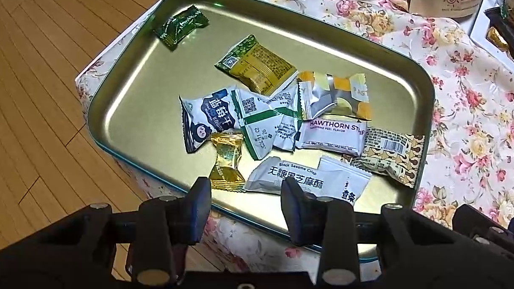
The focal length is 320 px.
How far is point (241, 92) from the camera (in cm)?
27.2
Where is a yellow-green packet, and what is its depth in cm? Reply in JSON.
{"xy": [257, 66], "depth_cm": 30.0}
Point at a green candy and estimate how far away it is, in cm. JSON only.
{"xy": [181, 27], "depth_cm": 32.3}
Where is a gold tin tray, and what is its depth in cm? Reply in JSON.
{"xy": [143, 72], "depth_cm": 31.6}
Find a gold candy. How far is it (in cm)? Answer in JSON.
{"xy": [227, 161], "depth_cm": 25.9}
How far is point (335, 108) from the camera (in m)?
0.278
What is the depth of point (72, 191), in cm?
56.2
